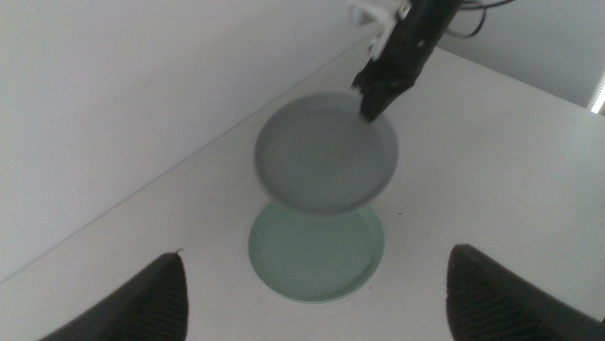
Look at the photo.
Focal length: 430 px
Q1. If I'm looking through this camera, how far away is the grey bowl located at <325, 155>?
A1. 54.5 cm

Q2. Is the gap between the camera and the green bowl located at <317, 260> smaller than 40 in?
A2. yep

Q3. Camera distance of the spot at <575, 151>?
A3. 64.8 cm

